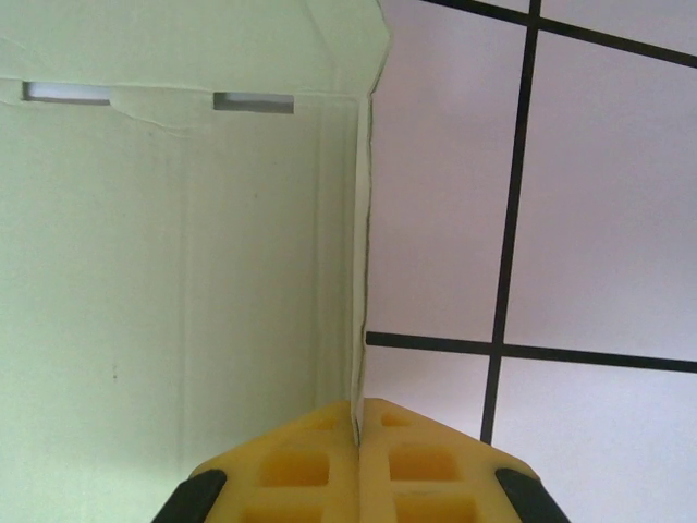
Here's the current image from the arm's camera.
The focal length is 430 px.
Query: distance from pixel 209,190 to the paper box at 163,272?
Result: 0.024 m
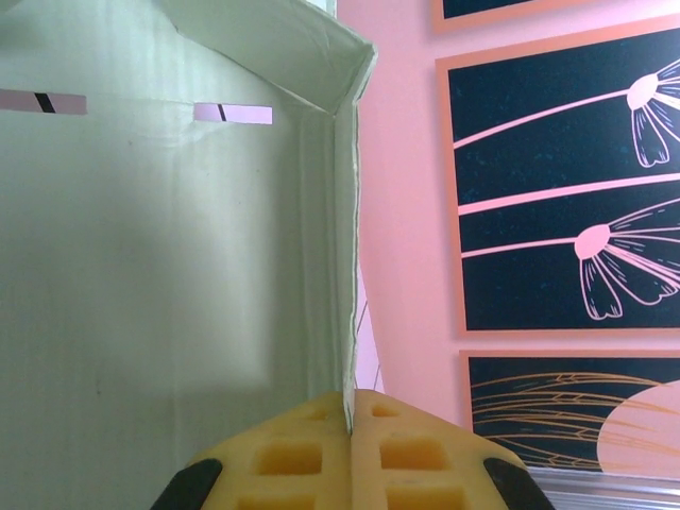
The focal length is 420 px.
Query: distance from pixel 355,436 to pixel 459,300?
Result: 0.465 m
